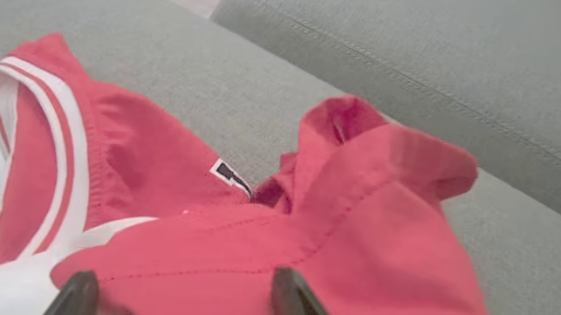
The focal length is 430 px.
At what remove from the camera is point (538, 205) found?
346mm

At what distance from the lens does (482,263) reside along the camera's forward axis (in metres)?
0.26

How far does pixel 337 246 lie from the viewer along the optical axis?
0.420ft

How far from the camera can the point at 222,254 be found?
0.12 m

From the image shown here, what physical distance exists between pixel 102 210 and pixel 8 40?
0.20m

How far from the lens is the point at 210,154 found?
18.8cm

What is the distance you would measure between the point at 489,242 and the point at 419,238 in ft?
0.57

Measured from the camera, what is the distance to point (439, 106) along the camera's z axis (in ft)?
1.65

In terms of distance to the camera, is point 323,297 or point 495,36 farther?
point 495,36

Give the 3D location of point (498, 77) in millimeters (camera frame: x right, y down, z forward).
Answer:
(216, -76, 519)

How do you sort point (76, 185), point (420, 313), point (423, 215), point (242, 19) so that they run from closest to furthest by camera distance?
point (420, 313), point (423, 215), point (76, 185), point (242, 19)

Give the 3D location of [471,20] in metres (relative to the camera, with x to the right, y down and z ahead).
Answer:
(0.206, -0.147, 0.575)

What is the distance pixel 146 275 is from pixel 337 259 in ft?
0.18

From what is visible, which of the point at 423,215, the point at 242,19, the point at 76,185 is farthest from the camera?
the point at 242,19

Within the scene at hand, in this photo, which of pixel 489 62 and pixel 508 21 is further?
pixel 508 21

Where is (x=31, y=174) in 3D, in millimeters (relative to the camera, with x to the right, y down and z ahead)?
(-98, 5, 158)

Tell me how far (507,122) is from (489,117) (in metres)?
0.02

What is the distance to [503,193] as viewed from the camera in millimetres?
340

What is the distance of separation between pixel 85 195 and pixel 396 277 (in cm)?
11.2

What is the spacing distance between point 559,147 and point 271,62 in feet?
0.98

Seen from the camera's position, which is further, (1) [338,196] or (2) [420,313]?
(1) [338,196]

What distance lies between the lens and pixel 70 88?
18.3 centimetres

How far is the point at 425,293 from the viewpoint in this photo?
113mm
